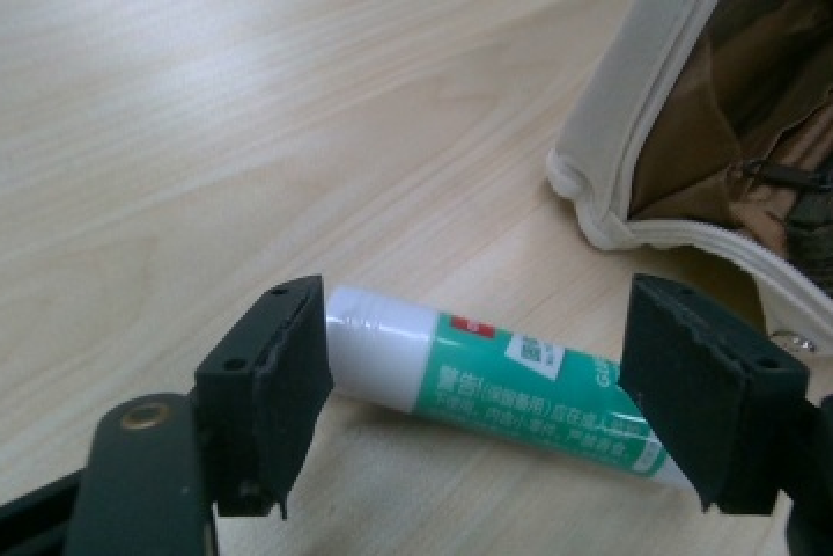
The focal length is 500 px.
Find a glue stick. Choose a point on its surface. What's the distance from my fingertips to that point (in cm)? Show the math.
Where the fingertips would meet: pixel (473, 306), depth ≈ 11.2 cm
Glue stick: pixel (422, 362), depth ≈ 11.3 cm
Forward = object depth − fingertip depth = 11.3 − 11.2 = 0.1 cm
Right of the fingertips ≈ -1.1 cm
Down from the fingertips ≈ 1.3 cm
Straight-line distance = √(forward² + right² + down²) = √(0.1² + (-1.1)² + 1.3²) = 1.7 cm
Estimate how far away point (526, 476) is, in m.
0.13
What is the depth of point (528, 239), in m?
0.17
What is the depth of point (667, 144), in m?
0.13
